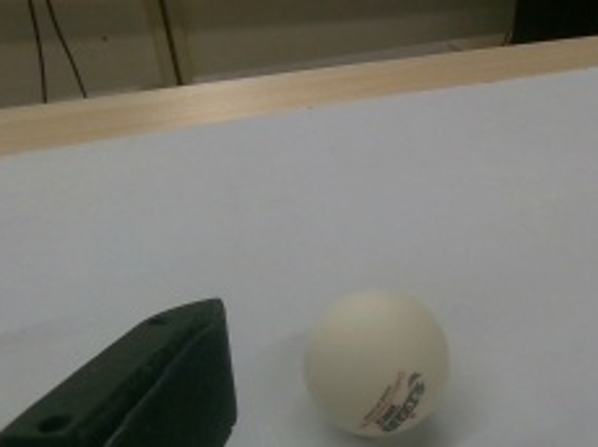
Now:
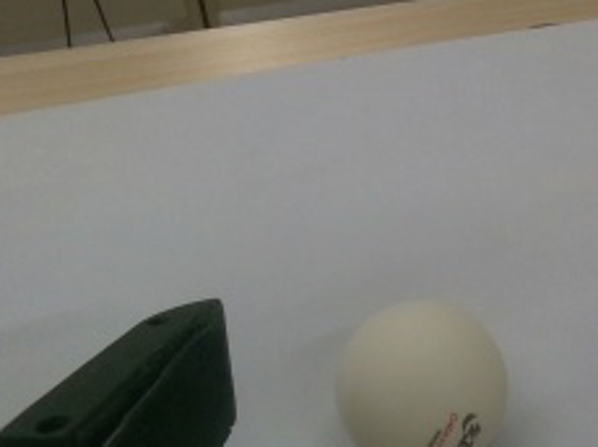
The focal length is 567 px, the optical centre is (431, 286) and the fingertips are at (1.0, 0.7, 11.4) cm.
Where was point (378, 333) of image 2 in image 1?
[338, 313]
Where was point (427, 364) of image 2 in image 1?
[379, 335]
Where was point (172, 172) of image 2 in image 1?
[155, 202]
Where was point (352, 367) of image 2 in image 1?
[314, 346]
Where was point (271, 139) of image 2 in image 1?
[245, 174]
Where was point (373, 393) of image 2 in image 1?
[331, 363]
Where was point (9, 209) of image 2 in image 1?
[4, 233]
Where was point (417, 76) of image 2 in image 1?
[378, 122]
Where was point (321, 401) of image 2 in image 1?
[293, 384]
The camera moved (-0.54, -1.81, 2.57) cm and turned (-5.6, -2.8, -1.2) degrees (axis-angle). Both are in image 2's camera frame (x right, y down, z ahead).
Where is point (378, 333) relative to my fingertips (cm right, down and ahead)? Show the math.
In image 1: (338, 313)
Lens distortion: small
With the camera's turn undone = (338, 313) rotated by (5.6, 2.8, 1.2) degrees = (366, 256)
Shift in y = 256 - 333 = -77 px
Pixels from centre = 256 - 286 = -30 px
Depth = (focal length × move down - pixels from centre × move ahead) / shift = (567 × (-1.81) - (-30) × 2.57) / (-77) = (-1026.27 - (-77.1)) / (-77) = -949.17 / (-77) = 12.3 cm
Right of the camera = (x - centre x) × depth / focal length = (378 - 431) × 12.3 / 567 = -1.1 cm
Down from the camera = (y - centre y) × depth / focal length = (333 - 286) × 12.3 / 567 = 1.0 cm
From the fingertips = (right, down, depth) - fingertips = (-1.1, 1.0, 12.3) - (1.0, 0.7, 11.4) = (-2.1, 0.3, 0.9) cm
Between the fingers? maybe
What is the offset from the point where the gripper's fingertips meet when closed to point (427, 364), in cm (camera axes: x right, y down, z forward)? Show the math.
In image 1: (379, 335)
Lens distortion: small
With the camera's turn undone = (379, 335) rotated by (5.6, 2.8, 1.2) degrees = (407, 279)
Shift in y = 279 - 364 = -85 px
Pixels from centre = 279 - 286 = -7 px
Depth = (focal length × move down - pixels from centre × move ahead) / shift = (567 × (-1.81) - (-7) × 2.57) / (-85) = (-1026.27 - (-17.99)) / (-85) = -1008.28 / (-85) = 11.9 cm
Right of the camera = (x - centre x) × depth / focal length = (427 - 431) × 11.9 / 567 = -0.1 cm
Down from the camera = (y - centre y) × depth / focal length = (364 - 286) × 11.9 / 567 = 1.6 cm
From the fingertips = (right, down, depth) - fingertips = (-0.1, 1.6, 11.9) - (1.0, 0.7, 11.4) = (-1.1, 0.9, 0.5) cm
Between the fingers? maybe
